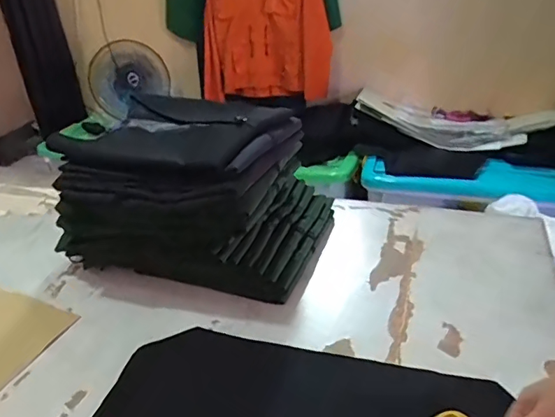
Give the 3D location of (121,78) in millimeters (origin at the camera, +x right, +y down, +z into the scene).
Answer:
(-725, -605, 2383)

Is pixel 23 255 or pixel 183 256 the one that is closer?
pixel 183 256

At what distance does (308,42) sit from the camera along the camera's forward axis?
7.268ft

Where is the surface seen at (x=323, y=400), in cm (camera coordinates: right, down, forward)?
(5.7, 23.4, 62.4)

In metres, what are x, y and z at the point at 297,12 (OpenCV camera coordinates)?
(0.087, -0.854, 2.233)

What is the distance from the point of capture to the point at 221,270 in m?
0.75

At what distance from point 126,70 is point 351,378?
2041mm

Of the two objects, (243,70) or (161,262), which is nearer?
(161,262)

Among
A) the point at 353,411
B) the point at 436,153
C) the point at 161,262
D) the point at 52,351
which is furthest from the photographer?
the point at 436,153

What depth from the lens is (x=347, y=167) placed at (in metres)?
2.02

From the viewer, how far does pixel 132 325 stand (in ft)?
2.38

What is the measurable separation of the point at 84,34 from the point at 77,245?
2090 millimetres

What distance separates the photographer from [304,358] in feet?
2.17

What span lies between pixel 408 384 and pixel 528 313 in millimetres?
234

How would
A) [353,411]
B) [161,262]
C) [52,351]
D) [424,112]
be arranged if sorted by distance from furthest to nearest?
1. [424,112]
2. [161,262]
3. [52,351]
4. [353,411]

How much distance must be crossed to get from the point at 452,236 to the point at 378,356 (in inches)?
12.19

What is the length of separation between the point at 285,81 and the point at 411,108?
1.809 feet

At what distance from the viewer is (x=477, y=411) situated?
57.9cm

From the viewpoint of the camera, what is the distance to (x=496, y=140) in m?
1.95

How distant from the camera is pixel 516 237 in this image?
2.848ft

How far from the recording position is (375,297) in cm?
76.7

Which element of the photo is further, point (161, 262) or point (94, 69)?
point (94, 69)

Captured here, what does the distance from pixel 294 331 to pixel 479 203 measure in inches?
49.26
